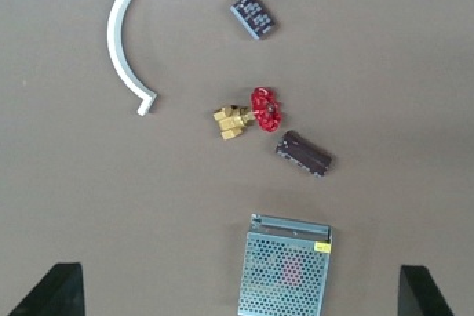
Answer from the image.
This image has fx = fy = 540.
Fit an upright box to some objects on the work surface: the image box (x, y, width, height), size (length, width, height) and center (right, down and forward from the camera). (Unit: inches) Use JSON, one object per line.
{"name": "brass valve", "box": [214, 87, 68, 52], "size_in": [2.9, 1.9, 1.8], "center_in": [0.5, -1.9, 24.1]}

